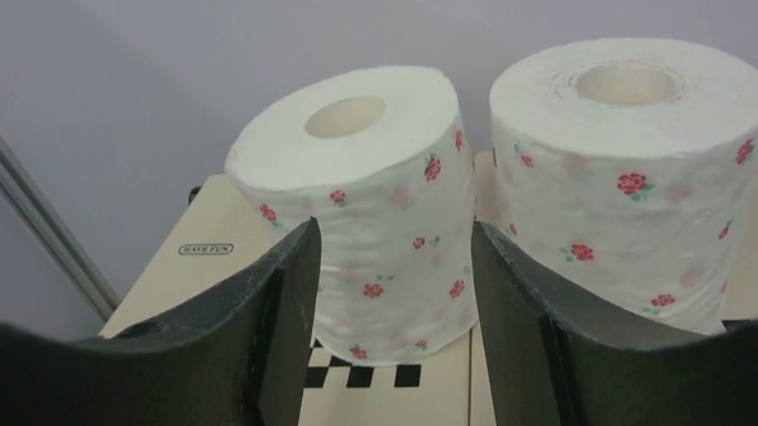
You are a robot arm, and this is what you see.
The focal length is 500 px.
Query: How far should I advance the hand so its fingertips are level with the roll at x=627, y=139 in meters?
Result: 0.037 metres
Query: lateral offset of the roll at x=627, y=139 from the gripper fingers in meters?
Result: right by 0.081 metres
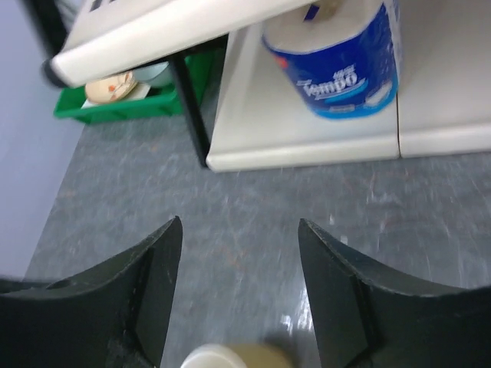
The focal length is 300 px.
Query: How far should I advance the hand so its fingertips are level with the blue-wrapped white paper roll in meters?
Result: 0.148 metres
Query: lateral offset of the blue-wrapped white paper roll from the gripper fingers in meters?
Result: right by 0.076 metres
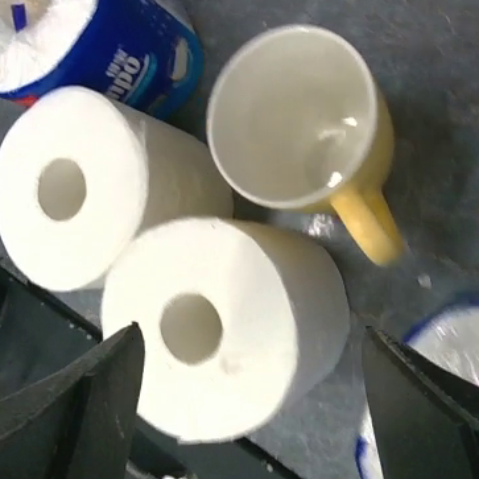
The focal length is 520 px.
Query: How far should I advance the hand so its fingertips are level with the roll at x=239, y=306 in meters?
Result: 0.062 metres
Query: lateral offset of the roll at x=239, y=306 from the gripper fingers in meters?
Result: left by 0.007 metres
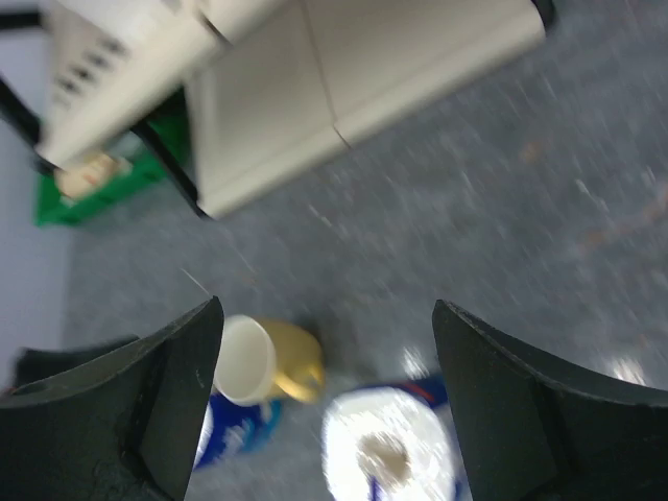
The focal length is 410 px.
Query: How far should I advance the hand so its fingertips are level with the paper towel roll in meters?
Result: 0.010 metres
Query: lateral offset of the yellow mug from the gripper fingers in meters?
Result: left by 0.054 metres
